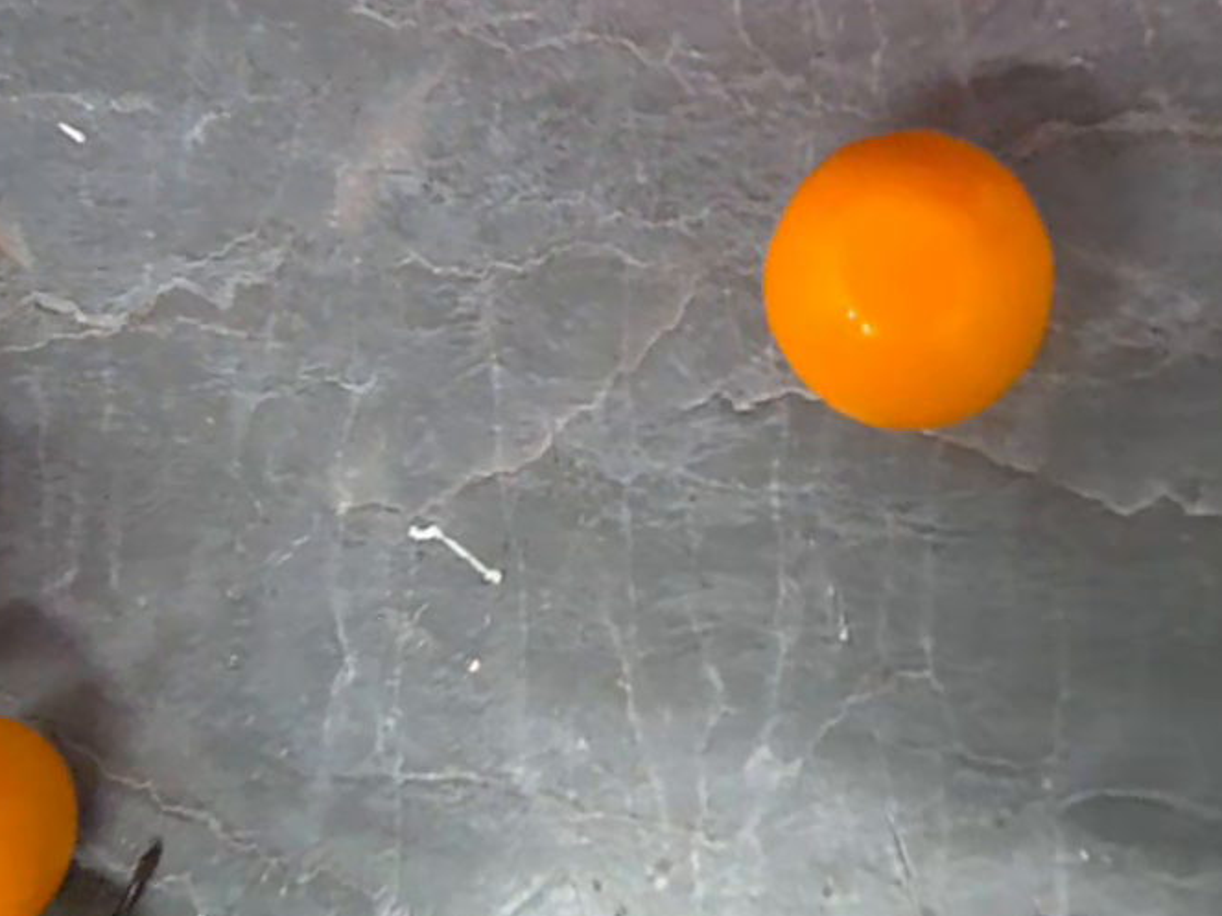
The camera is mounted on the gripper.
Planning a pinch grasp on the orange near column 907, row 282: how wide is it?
0.031 m
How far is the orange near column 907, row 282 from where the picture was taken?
0.132 m
